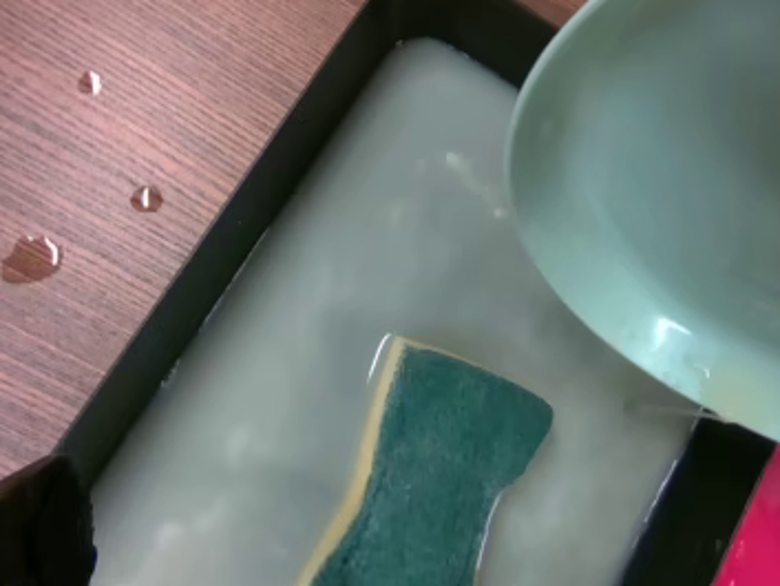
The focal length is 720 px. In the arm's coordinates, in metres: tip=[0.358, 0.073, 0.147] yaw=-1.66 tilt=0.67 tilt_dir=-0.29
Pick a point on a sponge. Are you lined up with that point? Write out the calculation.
Sponge: at (458, 425)
Going straight down, the gripper lands at: (379, 432)
Offset right in the picture ≈ 0.025 m
Offset up in the picture ≈ 0.002 m
Picture right, in the arm's axes = (cos(yaw), sin(yaw)) = (cos(-1.66), sin(-1.66)) = (-0.089, -0.996)
Picture up, in the arm's axes = (-sin(yaw), cos(yaw)) = (0.996, -0.089)
Move = offset right × picture right + offset up × picture up = 0.025 × (-0.089, -0.996) + 0.002 × (0.996, -0.089) = (0.000, -0.025) m
Target = tip + move = (0.358, 0.073) + (0.000, -0.025) = (0.358, 0.048) m
Distance to move = √(0.000² + (-0.025)²) = 0.025 m
Lined up (within 0.02 m)? 0.025 ≥ 0.02, so no
